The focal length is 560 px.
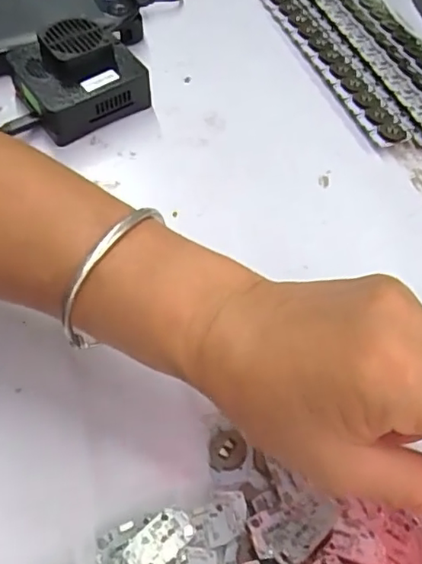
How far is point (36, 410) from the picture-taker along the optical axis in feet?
1.002

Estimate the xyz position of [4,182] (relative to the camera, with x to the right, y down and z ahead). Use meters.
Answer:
(-0.084, -0.041, 0.233)

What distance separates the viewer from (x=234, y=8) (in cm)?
47.6

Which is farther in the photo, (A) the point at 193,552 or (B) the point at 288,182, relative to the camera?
(B) the point at 288,182

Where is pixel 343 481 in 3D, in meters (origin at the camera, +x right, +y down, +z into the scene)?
(0.046, 0.068, 0.200)

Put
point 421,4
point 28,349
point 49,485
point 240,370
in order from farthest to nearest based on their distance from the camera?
point 421,4 > point 28,349 > point 49,485 > point 240,370

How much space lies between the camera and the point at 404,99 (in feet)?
1.342

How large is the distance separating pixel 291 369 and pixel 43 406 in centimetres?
16.4

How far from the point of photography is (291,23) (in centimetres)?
46.2

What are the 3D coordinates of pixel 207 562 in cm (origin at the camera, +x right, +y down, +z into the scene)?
(0.0, 11.9, 25.6)

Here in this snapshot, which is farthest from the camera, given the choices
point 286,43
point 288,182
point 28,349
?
point 286,43

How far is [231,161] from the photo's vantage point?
390mm

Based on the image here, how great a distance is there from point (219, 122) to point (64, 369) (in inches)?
8.04

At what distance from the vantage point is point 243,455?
0.287m

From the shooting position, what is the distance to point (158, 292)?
0.222 m

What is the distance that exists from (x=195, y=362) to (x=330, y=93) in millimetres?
294

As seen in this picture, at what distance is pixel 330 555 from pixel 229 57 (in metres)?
0.356

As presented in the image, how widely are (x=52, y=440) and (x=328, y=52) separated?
351mm

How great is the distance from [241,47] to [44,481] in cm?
34.4

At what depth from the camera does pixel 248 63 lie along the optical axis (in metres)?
0.433

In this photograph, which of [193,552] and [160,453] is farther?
[160,453]

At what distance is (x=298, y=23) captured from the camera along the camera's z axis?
0.464 meters

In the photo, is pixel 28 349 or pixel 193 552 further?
pixel 28 349
